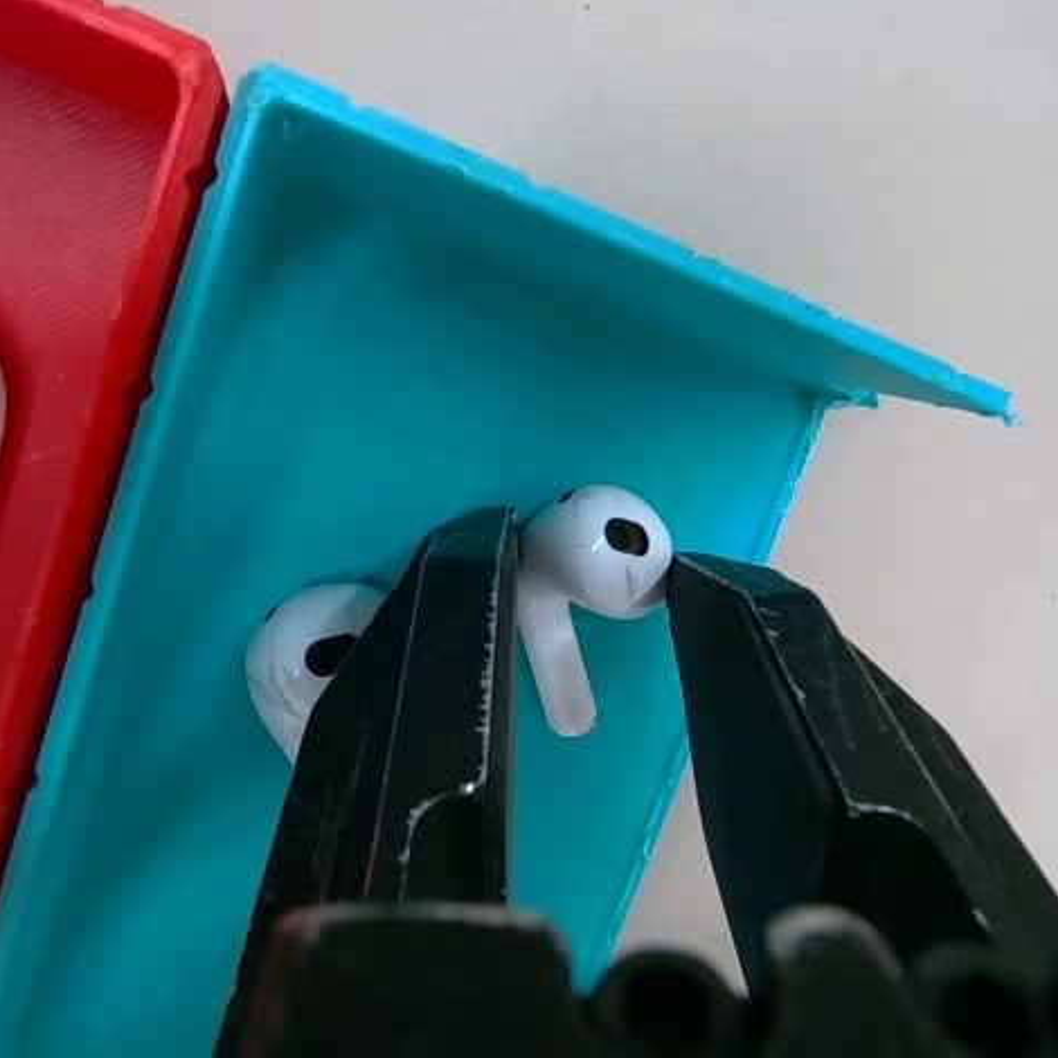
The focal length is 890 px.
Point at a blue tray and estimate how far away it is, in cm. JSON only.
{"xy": [413, 336], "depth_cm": 9.9}
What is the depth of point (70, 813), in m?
0.088
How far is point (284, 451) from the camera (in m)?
0.097
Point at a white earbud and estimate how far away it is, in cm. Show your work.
Location: (314, 629)
Edges: (261, 719), (336, 586)
Apparent size = √((336 - 261)² + (719 - 586)²) = 153 px
Real size ≈ 1.7 cm
Depth = focal length · real size / apparent size = 890 · 1.7 / 153 = 9.9 cm
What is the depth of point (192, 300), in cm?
7.2
